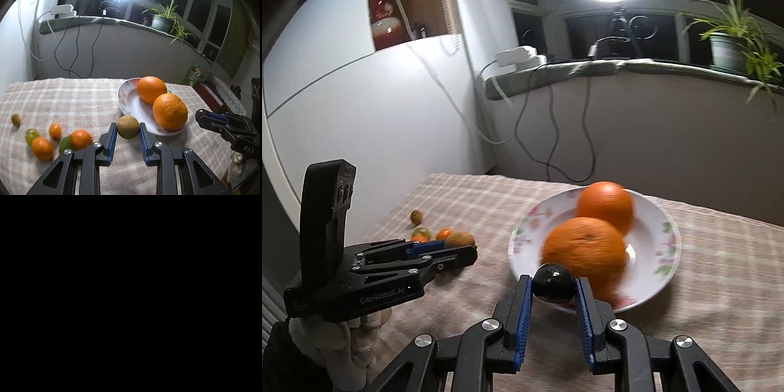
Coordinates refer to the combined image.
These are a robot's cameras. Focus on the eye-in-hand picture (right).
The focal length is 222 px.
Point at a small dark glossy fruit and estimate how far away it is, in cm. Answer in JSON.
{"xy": [553, 286], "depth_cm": 11.1}
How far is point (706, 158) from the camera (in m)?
0.452
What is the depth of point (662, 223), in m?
0.225
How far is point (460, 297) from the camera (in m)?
0.231
